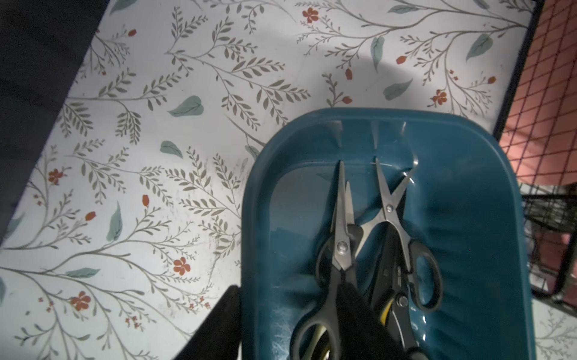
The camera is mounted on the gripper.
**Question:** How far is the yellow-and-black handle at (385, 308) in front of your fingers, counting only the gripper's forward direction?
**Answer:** 25 mm

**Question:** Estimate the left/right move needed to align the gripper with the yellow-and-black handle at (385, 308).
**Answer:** 67 mm to the right

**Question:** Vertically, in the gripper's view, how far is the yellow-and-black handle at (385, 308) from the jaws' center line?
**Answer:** 50 mm down

